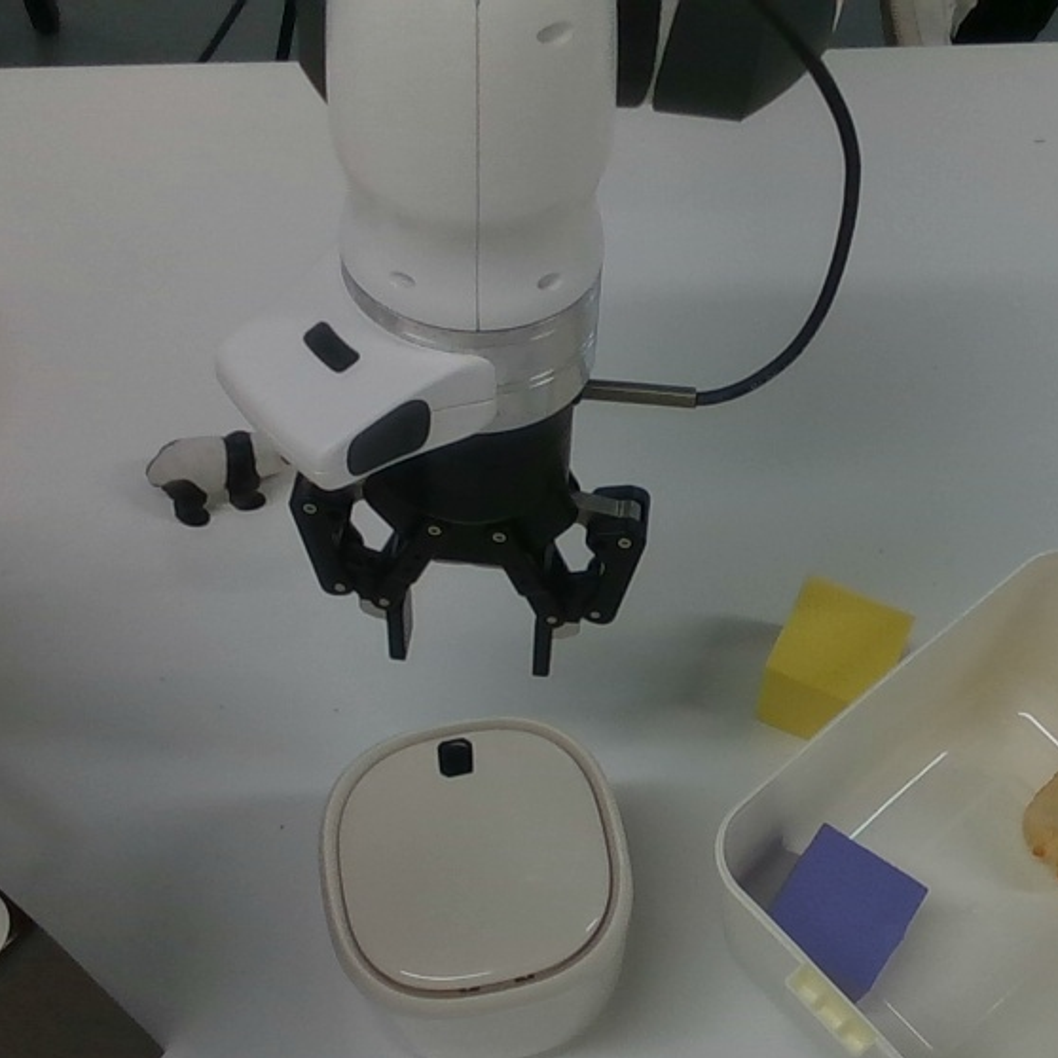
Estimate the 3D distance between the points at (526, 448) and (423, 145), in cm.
13.9
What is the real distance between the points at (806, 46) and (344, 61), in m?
0.170
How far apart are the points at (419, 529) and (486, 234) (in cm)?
17.0
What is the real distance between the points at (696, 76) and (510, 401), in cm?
12.5
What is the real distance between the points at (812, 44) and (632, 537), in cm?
19.3
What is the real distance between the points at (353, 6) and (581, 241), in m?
0.105
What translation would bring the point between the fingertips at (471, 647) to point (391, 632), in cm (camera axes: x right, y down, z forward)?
-3.2, -0.6, -2.3
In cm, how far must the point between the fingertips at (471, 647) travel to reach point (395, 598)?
5.5
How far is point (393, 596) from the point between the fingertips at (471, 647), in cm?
5.7
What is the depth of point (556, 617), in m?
0.706
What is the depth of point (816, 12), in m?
0.562
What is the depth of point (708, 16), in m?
0.548
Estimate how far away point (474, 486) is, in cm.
60.9
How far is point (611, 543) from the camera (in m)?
0.666
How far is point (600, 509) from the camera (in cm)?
66.6
